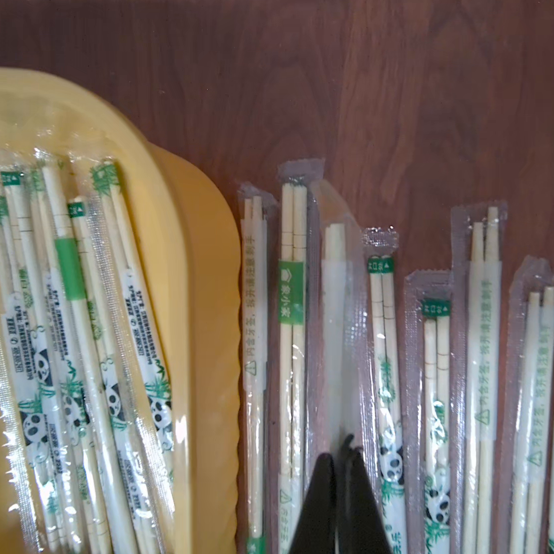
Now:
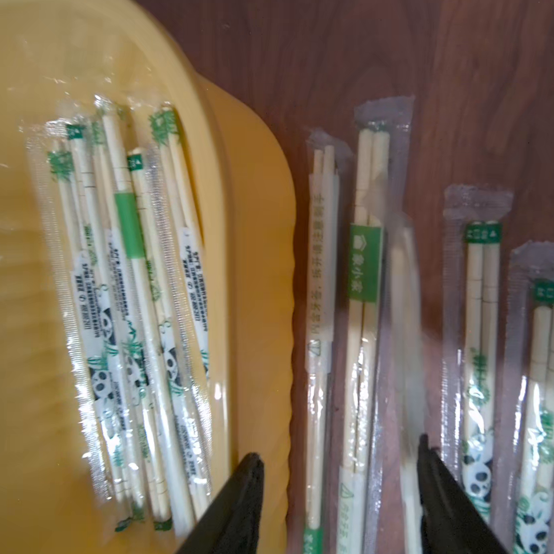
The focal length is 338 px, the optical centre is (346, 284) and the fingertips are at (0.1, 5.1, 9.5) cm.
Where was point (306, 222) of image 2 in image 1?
[239, 260]
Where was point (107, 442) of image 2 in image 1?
[40, 489]
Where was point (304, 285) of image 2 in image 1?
[242, 314]
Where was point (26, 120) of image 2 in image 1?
out of view
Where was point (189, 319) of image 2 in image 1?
[132, 354]
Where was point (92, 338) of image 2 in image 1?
[25, 380]
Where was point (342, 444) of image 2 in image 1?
[279, 453]
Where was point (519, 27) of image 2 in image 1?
[397, 113]
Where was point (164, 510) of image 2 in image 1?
[105, 551]
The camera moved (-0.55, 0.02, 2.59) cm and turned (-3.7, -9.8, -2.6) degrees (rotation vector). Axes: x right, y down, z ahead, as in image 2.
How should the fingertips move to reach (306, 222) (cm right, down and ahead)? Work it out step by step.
In image 1: (239, 260)
Lens distortion: small, but non-square pixels can throw off triangulation
Depth ≈ 13.1 cm
Right of the camera ≈ -1.6 cm
Down from the camera ≈ -2.2 cm
Offset = (right, down, depth) - fingertips = (-1.6, -2.2, 13.1) - (0.1, 5.1, 9.5) = (-1.7, -7.3, 3.6) cm
Would the fingertips close on that exact spot? no
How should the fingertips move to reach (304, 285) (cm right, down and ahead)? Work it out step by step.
In image 1: (242, 314)
Lens distortion: small
Corrected for the turn = (242, 314) rotated by (3.7, 9.8, 2.6) degrees = (302, 288)
Parallax in y = 288 - 285 = 3 px, too small to triangulate
Depth ≈ 13.6 cm
Right of the camera = (x - centre x) * depth / focal length = (304 - 346) * 13.6 / 338 = -1.7 cm
Down from the camera = (y - centre y) * depth / focal length = (285 - 284) * 13.6 / 338 = 0.0 cm
Offset = (right, down, depth) - fingertips = (-1.7, 0.0, 13.6) - (0.1, 5.1, 9.5) = (-1.8, -5.1, 4.1) cm
Would the fingertips close on that exact spot? no
